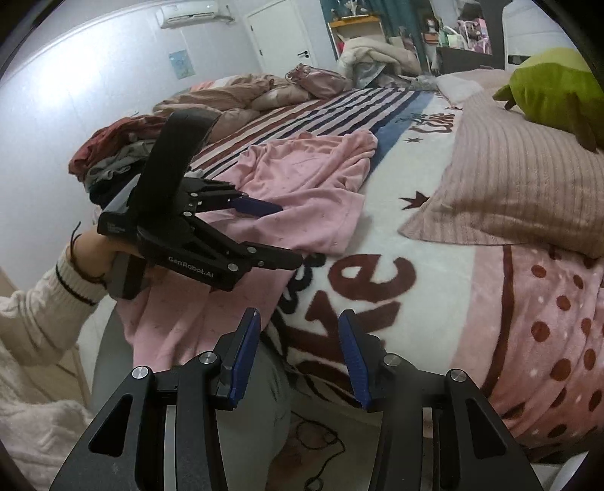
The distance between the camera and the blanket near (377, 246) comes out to eight inches.
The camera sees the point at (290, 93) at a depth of thirty-nine inches.
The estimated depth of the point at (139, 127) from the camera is fourteen inches.
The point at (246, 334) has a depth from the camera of four inches.
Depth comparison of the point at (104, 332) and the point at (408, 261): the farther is the point at (104, 332).
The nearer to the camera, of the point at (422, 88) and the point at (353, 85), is the point at (422, 88).
